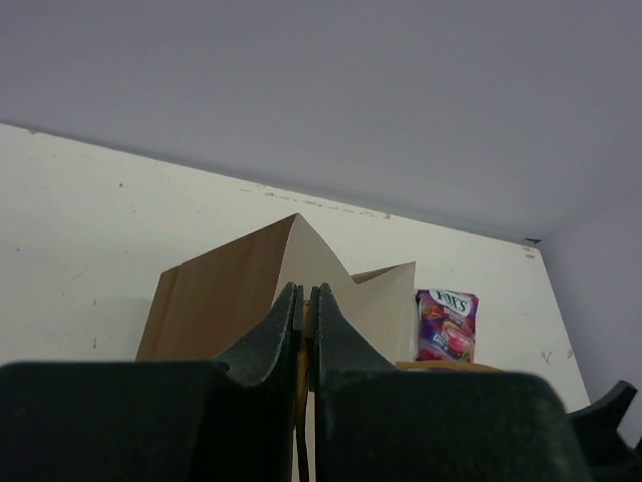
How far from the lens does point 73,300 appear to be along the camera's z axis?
1.459 feet

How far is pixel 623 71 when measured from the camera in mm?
508

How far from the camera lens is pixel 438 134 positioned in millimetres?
586

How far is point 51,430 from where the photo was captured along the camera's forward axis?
0.100 ft

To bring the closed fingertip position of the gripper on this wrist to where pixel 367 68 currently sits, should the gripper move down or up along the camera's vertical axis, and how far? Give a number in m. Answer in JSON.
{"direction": "up", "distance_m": 0.237}

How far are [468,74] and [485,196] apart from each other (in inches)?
12.49

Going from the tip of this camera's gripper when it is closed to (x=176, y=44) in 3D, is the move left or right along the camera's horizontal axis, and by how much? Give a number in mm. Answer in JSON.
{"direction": "left", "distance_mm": 157}

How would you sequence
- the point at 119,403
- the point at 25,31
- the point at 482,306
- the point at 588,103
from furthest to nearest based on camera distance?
1. the point at 482,306
2. the point at 588,103
3. the point at 25,31
4. the point at 119,403

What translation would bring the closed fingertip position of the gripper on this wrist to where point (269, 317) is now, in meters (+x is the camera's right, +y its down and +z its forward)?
(-0.007, -0.005, -0.043)

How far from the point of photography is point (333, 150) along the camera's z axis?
599 mm

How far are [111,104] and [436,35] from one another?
0.403 metres

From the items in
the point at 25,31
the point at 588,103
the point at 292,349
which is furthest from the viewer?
the point at 588,103

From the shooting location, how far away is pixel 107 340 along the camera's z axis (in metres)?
0.443

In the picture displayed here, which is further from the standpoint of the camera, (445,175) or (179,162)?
(445,175)

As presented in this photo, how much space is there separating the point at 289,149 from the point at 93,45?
0.883 feet

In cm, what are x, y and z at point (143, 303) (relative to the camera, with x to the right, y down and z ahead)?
(-22.5, 7.3, 47.8)

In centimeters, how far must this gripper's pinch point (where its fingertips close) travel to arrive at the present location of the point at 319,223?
51.5

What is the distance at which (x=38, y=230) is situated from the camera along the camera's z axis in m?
0.459

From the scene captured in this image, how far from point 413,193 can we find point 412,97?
0.771 feet

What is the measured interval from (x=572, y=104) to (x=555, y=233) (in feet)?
1.501

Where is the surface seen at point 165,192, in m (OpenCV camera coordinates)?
(-0.231, -0.074, 0.555)

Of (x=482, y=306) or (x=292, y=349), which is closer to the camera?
(x=292, y=349)

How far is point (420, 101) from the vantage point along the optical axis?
52.7 centimetres

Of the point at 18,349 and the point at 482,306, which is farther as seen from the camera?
the point at 482,306

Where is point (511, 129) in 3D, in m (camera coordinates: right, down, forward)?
(0.279, -0.175, 0.590)

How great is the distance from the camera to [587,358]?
0.829 m

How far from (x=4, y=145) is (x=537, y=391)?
631 mm
